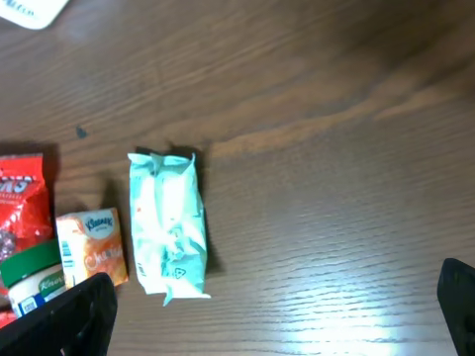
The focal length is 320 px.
**Question:** would 50 cm of forward travel leave the gripper short of the red bag at <8, 176>
Answer yes or no.
**Answer:** No

**Question:** Please estimate how far the pale green packet at <166, 204> lies ahead of the gripper tips along its pointing axis. [cm] Just the number.
**Answer:** 15.9

**Question:** Operator question: is the pale green packet at <166, 204> to the gripper's left in this view? Answer yes or no.
**Answer:** Yes

